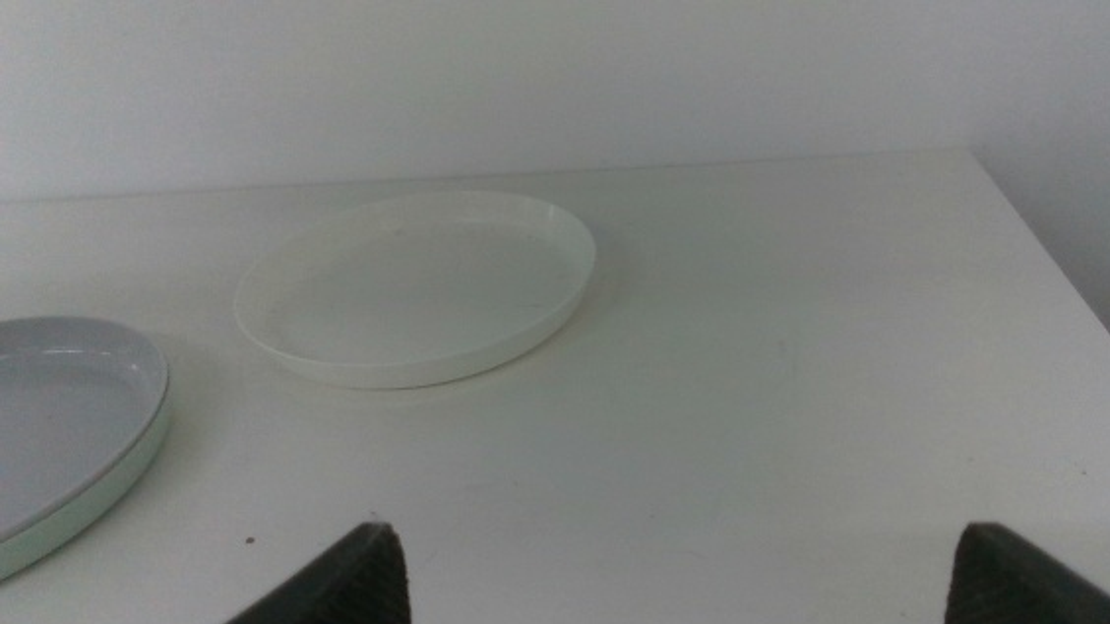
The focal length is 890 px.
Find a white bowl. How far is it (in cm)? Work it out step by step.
Position in the image: (420, 286)
Opposite edges: (237, 321), (598, 261)
Apparent size = √((598 − 237)² + (321 − 261)²) = 366 px
Real size ≈ 18.4 cm
Distance from the camera = focal length × real size ÷ apparent size = 890 × 18.4 ÷ 366 = 44.7 cm
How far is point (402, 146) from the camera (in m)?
0.611
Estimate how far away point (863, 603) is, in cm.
29.7
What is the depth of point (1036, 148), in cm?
60.7
